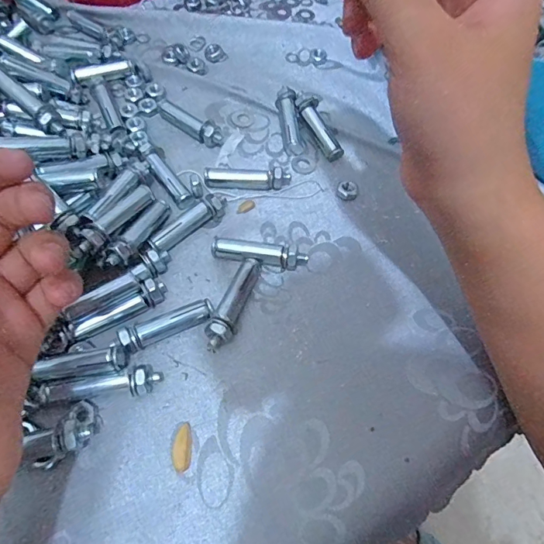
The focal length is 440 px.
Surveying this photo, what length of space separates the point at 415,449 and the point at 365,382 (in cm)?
4.0

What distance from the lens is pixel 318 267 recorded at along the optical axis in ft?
0.88

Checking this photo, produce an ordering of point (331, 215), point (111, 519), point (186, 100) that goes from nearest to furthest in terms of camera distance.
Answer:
point (111, 519), point (331, 215), point (186, 100)

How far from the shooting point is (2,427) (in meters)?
0.15

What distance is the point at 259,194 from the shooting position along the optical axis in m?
0.29

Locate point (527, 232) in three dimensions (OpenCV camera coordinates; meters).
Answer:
(0.101, -0.016, 0.176)

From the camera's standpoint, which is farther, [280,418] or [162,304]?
[162,304]

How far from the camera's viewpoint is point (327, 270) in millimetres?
267

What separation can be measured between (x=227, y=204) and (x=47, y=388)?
145 mm

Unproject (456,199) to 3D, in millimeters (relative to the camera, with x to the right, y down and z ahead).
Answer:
(72, -28, 174)

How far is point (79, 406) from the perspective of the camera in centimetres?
21.5

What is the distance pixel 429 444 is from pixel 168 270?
0.17 m

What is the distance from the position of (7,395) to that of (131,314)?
0.09 meters

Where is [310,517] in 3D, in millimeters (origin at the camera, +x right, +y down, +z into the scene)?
(18, 112, 203)

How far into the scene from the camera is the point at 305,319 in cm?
25.0

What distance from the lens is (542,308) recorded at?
0.19 m

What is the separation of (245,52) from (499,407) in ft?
1.02

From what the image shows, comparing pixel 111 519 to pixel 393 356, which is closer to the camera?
pixel 111 519

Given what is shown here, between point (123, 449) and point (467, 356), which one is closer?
point (123, 449)

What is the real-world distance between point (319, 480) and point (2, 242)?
0.17 metres

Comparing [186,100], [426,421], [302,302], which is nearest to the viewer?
[426,421]

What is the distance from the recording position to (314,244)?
27.5 cm

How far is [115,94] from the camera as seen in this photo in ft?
1.06
